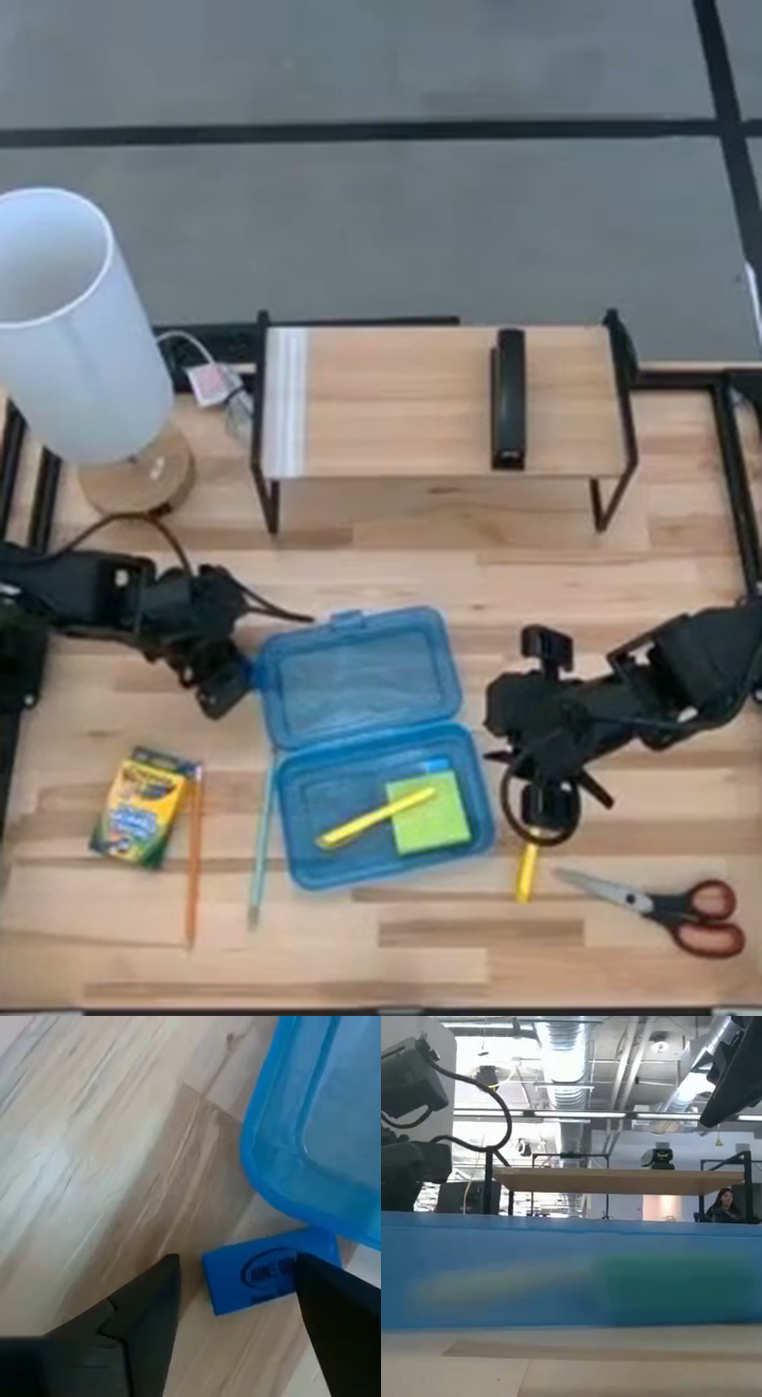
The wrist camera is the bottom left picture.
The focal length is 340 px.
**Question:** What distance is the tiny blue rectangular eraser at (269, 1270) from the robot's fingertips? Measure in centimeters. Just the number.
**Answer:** 1.1

